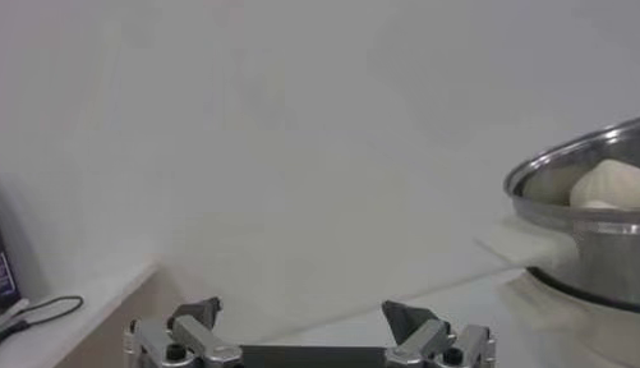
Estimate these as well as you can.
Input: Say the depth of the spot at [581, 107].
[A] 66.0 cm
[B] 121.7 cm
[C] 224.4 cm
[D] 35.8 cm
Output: A
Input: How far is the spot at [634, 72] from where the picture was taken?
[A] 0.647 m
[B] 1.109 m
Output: A
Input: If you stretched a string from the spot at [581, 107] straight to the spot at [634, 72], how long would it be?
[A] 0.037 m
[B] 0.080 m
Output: B
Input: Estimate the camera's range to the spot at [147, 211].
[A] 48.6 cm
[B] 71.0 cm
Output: B
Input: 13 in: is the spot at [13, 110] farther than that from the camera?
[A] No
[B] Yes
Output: B
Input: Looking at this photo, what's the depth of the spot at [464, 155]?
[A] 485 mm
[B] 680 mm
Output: B
